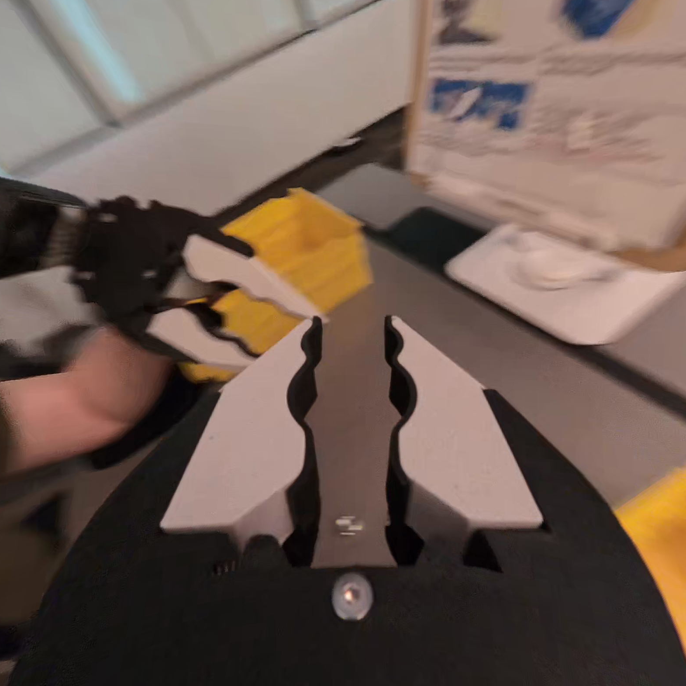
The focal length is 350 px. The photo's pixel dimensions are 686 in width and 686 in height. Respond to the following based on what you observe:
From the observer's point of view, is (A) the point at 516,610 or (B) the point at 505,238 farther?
(B) the point at 505,238

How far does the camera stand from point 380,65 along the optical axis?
2893mm

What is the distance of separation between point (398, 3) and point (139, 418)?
3578 millimetres

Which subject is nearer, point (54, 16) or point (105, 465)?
point (105, 465)

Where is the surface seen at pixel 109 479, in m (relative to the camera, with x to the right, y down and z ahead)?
(-0.296, 0.176, 0.458)

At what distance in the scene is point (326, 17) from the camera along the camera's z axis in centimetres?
260.8

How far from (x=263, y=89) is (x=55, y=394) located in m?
2.876

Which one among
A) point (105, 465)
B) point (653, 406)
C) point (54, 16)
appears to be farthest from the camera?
point (54, 16)

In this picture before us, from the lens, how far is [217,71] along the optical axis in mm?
2461

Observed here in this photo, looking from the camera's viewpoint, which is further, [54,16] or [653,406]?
[54,16]

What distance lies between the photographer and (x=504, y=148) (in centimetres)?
32.0

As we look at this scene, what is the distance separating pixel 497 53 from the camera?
30.3 centimetres

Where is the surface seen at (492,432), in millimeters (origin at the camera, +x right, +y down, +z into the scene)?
(35, 21, 80)

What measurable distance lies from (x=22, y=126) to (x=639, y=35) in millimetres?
2995

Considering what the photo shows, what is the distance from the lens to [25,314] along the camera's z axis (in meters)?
2.340

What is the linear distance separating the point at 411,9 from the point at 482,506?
3.825 metres

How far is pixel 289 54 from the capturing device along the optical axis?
2564 mm

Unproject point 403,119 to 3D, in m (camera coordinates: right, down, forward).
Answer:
(0.538, -1.916, 3.069)

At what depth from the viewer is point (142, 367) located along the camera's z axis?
0.410 metres

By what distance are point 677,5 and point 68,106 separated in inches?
116.61

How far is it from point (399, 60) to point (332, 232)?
3.251 m

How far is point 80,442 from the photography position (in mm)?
427

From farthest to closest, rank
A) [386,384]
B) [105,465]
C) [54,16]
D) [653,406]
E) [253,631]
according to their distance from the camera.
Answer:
[54,16] → [105,465] → [386,384] → [653,406] → [253,631]
